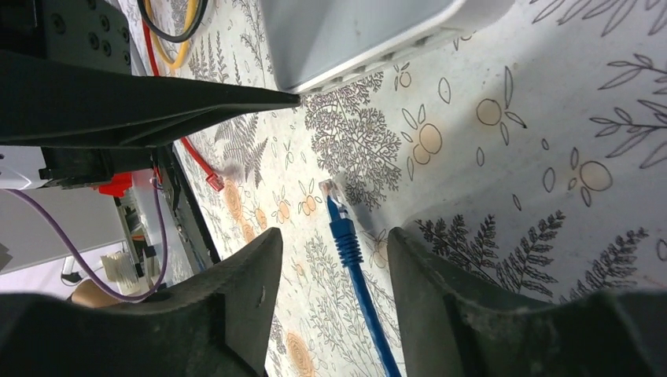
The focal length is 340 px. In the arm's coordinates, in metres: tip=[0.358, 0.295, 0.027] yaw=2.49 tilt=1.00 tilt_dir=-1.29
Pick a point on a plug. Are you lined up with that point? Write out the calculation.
Plug: pixel (332, 190)
Where the gripper would land if lowered straight down: (372, 220)
Error right in the picture ≈ -0.024 m
Error up in the picture ≈ 0.010 m
Picture right, in the arm's axes = (cos(yaw), sin(yaw)) = (cos(2.49), sin(2.49)) = (-0.795, 0.606)
Picture up, in the arm's axes = (-sin(yaw), cos(yaw)) = (-0.606, -0.795)
Move = error right * picture right + error up * picture up = -0.024 * (-0.795, 0.606) + 0.010 * (-0.606, -0.795) = (0.013, -0.022) m
New position = tip + move = (0.358, 0.295) + (0.013, -0.022) = (0.371, 0.273) m
Distance to move = sqrt(0.013^2 + (-0.022)^2) = 0.026 m
Lined up (within 0.02 m)? 0.026 >= 0.02, so no
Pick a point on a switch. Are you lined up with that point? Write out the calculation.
Switch: pixel (355, 39)
Where the gripper would land if lowered straight down: (372, 220)
Error right in the picture ≈ 0.010 m (measured parallel to the ground, though from here the point appears left of the landing spot)
Error up in the picture ≈ 0.078 m
Picture right, in the arm's axes = (cos(yaw), sin(yaw)) = (cos(2.49), sin(2.49)) = (-0.795, 0.606)
Picture up, in the arm's axes = (-sin(yaw), cos(yaw)) = (-0.606, -0.795)
Move = error right * picture right + error up * picture up = 0.010 * (-0.795, 0.606) + 0.078 * (-0.606, -0.795) = (-0.055, -0.056) m
New position = tip + move = (0.358, 0.295) + (-0.055, -0.056) = (0.303, 0.239) m
Distance to move = sqrt((-0.055)^2 + (-0.056)^2) = 0.078 m
Lined up (within 0.02 m)? 0.078 >= 0.02, so no
